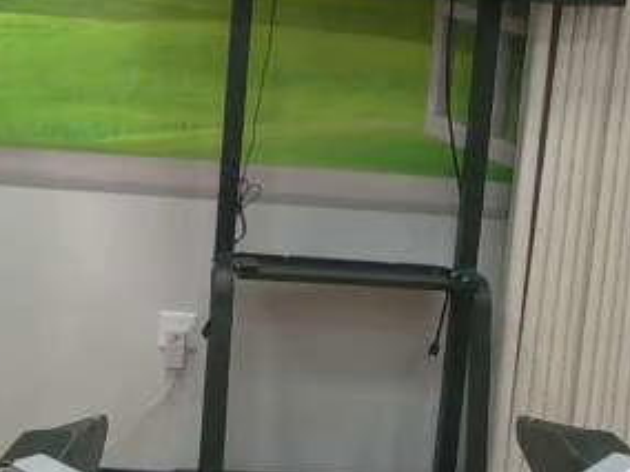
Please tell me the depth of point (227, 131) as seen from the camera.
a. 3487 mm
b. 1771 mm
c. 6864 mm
b. 1771 mm

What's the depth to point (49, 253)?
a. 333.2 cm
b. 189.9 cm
b. 189.9 cm

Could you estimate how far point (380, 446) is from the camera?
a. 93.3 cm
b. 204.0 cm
b. 204.0 cm

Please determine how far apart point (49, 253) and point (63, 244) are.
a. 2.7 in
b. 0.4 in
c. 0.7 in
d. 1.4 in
d. 1.4 in

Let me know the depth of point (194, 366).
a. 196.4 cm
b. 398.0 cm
a. 196.4 cm

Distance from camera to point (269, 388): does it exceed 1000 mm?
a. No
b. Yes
b. Yes

